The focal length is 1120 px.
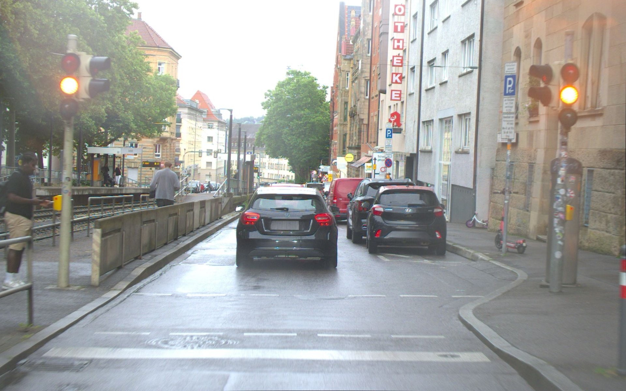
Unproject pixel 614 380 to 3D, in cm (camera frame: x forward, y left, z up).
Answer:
(724, -197, -121)

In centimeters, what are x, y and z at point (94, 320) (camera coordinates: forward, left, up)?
(1079, 209, -124)

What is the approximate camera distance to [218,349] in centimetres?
920

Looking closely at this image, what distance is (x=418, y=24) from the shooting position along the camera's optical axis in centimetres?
5740

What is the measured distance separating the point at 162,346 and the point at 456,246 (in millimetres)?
17310

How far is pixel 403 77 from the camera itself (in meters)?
57.5

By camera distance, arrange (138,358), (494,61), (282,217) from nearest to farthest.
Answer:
(138,358) → (282,217) → (494,61)

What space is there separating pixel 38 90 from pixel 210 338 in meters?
48.2

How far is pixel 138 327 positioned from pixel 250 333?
1087 mm

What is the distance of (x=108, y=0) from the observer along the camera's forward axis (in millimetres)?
66497

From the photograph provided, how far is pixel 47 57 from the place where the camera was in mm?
56466

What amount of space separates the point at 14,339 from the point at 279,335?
7.64 feet

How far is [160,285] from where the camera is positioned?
15.0 meters

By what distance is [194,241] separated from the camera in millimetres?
23409

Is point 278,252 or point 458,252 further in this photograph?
point 458,252

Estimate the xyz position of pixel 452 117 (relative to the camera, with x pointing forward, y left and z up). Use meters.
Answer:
(46.70, -5.90, 3.08)

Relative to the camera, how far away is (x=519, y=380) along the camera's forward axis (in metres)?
7.97

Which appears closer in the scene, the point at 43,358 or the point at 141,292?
the point at 43,358

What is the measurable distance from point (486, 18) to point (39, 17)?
2330cm

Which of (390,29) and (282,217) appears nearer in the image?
(282,217)

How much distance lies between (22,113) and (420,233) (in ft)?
190

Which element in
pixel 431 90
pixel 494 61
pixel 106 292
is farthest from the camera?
pixel 431 90

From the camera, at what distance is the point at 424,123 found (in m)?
54.0
